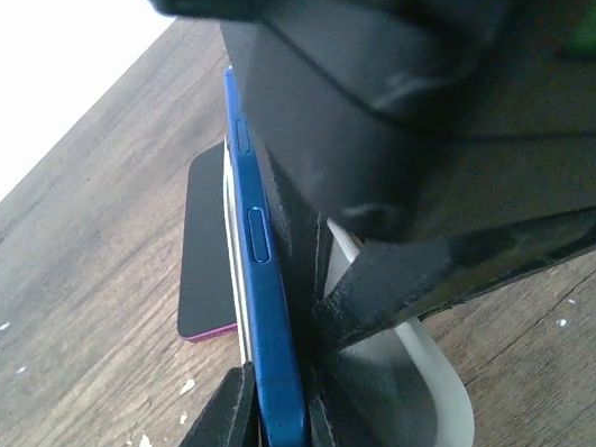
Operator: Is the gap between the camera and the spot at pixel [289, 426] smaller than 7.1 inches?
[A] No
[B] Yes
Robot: [B]
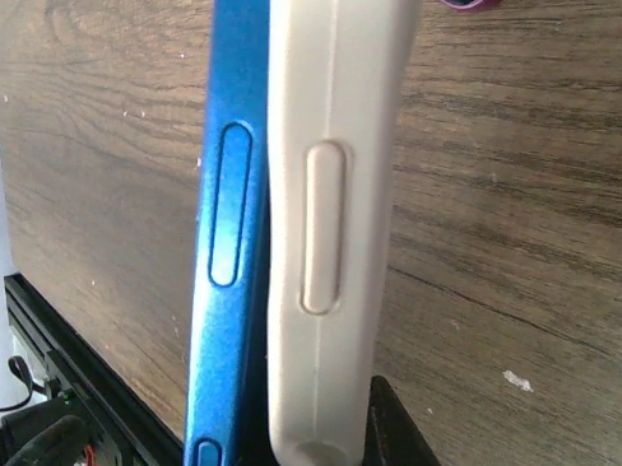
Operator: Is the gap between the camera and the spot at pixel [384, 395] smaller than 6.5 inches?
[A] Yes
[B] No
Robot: [A]
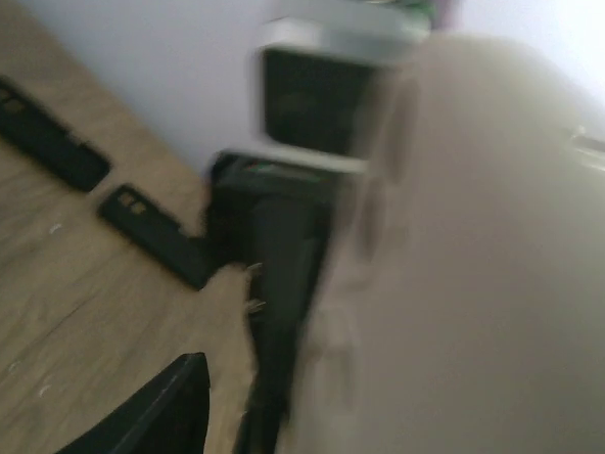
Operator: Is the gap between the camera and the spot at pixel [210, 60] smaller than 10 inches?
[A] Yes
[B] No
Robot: [B]
